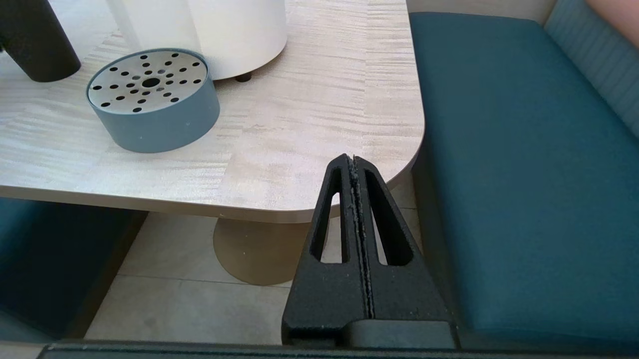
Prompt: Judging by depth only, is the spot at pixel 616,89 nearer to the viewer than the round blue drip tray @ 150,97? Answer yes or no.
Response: No.

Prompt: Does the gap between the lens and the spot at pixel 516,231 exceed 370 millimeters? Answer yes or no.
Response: Yes.

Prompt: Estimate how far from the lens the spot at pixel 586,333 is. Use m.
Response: Looks like 0.512 meters.

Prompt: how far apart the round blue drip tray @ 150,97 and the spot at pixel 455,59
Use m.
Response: About 0.973 meters, straight-line.

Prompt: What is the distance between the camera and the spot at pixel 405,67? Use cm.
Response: Roughly 44.0 centimeters from the viewpoint.

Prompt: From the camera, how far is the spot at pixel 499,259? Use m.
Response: Depth: 0.585 meters.

